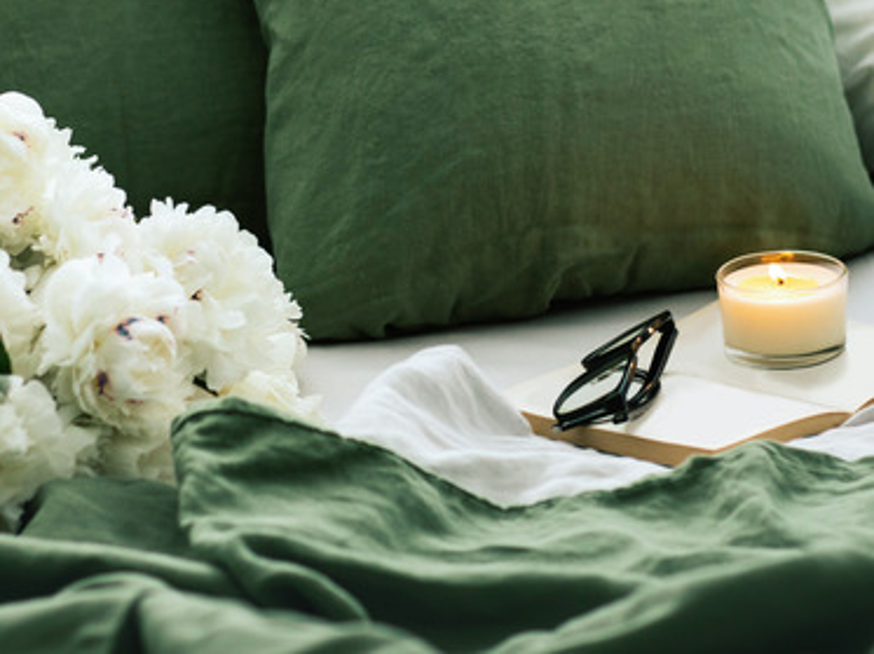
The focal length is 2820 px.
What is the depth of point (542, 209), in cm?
186.7
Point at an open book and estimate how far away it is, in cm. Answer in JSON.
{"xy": [753, 392], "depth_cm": 169.8}
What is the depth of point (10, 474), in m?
1.459
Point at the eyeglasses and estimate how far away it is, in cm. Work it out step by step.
Position in the image: (617, 376)
Edges: (556, 427), (673, 324)
Span in pixels = √((673 − 556)² + (427 − 324)²) = 156 px
Physical span ≈ 9.4 cm
Distance from the camera = focal length × physical span ÷ span in pixels = 2820 × 9.4 ÷ 156 = 169.9 cm
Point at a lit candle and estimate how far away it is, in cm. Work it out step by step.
Position in the image: (783, 308)
Edges: (718, 305), (844, 310)
Span in pixels = √((844 − 718)² + (310 − 305)²) = 126 px
Physical span ≈ 7.8 cm
Distance from the camera = focal length × physical span ÷ span in pixels = 2820 × 7.8 ÷ 126 = 174.6 cm
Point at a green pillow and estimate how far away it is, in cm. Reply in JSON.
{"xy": [528, 29], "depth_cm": 187.8}
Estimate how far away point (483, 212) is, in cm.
185.8
